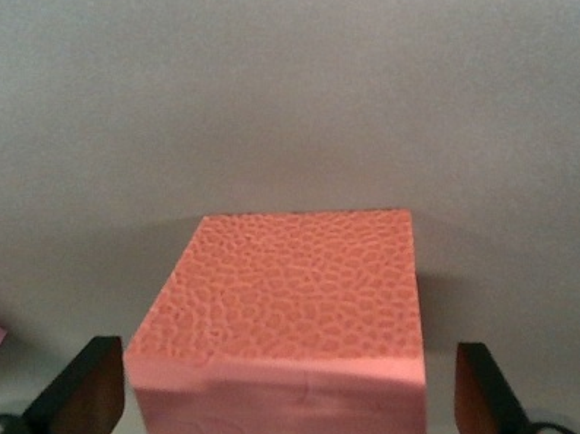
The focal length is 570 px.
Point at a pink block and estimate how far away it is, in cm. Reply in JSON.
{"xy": [278, 366], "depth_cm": 10.7}
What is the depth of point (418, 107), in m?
0.147
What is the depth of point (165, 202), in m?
0.165
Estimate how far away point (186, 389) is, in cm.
11.2
